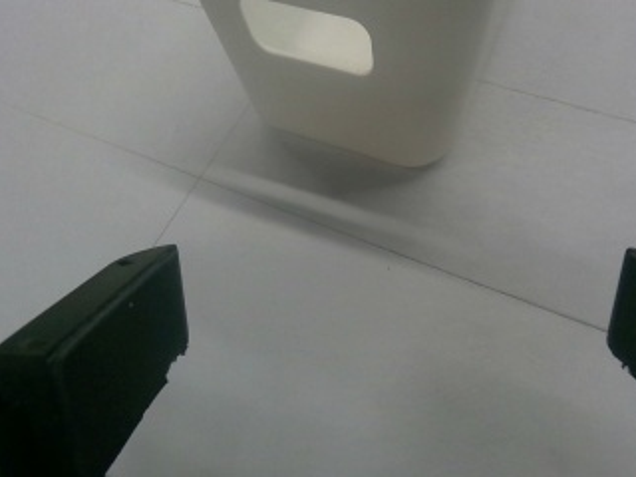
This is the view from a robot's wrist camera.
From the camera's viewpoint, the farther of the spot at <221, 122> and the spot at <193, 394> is the spot at <221, 122>.
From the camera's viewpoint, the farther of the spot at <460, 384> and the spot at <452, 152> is the spot at <452, 152>.
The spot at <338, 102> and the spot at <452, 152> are 0.06 m apart.
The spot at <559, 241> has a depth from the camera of 0.15 m.
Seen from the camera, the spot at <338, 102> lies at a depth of 0.15 m.
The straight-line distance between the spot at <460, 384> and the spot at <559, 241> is 0.07 m.
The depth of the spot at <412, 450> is 0.14 m.
